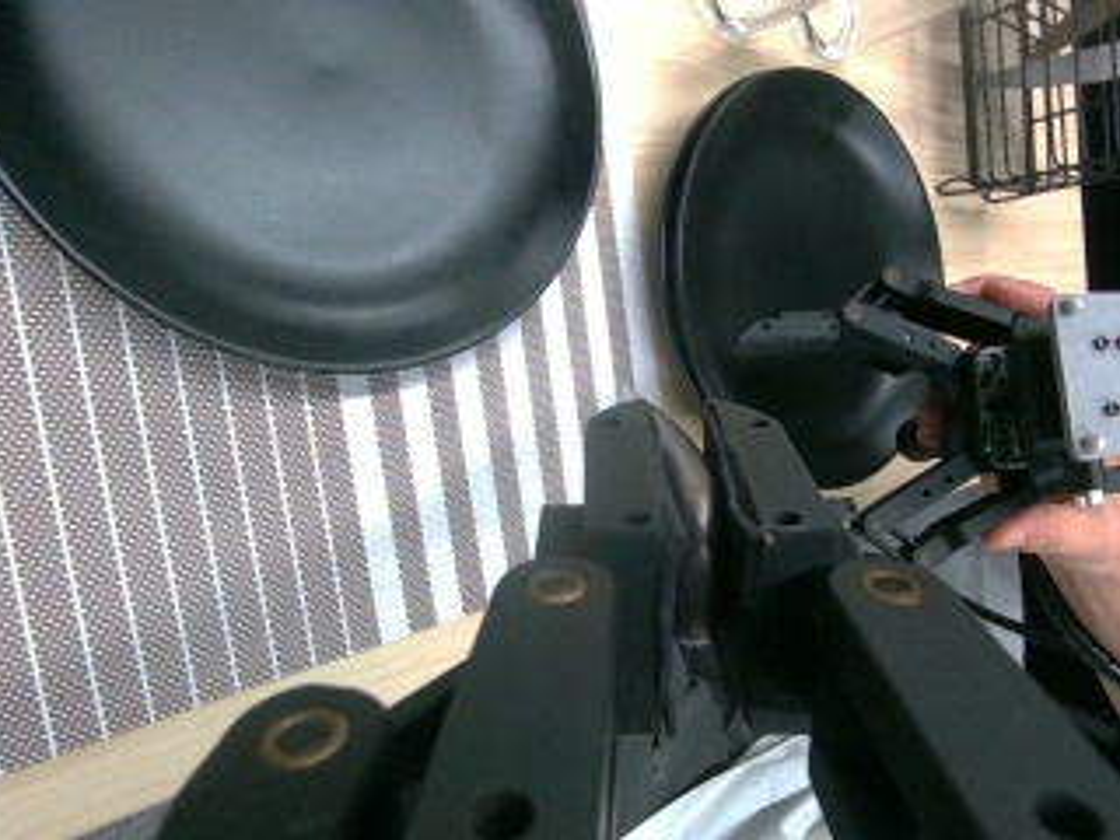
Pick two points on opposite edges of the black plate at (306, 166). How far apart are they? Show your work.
Actual span ≈ 19.1 cm
Edges: (5, 185), (593, 185)
Apparent span = 593 - 5 = 588 px
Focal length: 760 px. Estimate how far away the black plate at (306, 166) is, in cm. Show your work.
Depth = focal length × actual span / apparent span = 760 × 19.1 / 588 = 24.7 cm
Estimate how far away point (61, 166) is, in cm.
21.2
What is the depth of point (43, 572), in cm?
22.5
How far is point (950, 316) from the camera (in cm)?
30.5
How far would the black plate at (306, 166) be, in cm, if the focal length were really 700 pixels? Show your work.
Depth = focal length × actual span / apparent span = 700 × 19.1 / 588 = 22.7 cm
